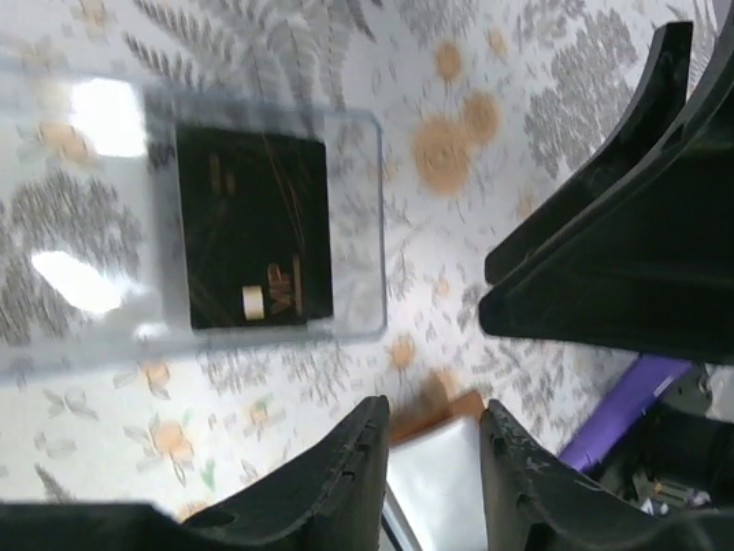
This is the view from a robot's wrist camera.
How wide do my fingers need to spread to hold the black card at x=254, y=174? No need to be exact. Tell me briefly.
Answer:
Around 64 millimeters across.
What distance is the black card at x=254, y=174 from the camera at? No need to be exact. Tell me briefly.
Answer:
Around 252 millimeters.
